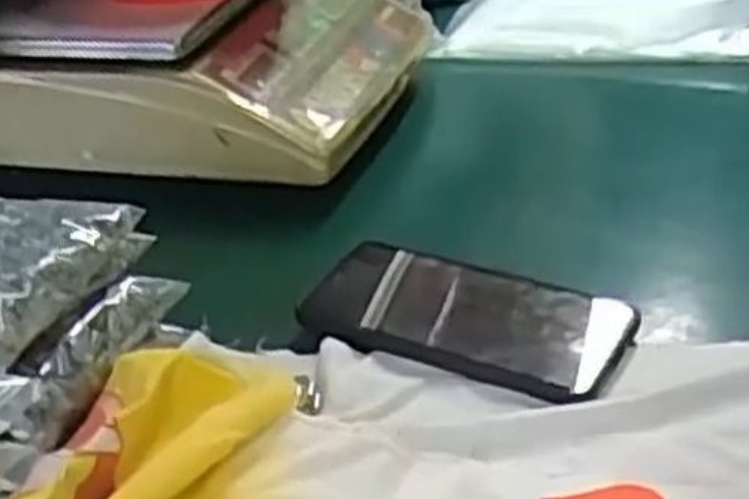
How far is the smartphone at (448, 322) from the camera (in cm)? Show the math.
Edges: (313, 288), (619, 363)
True size parallel to the image plane ~ 16.3 cm
Apparent size = sqrt((619 - 313)**2 + (363 - 288)**2) = 315 px
Focal length ~ 1070 px
Distance from the camera = focal length * true size / apparent size = 1070 * 16.3 / 315 = 55.4 cm
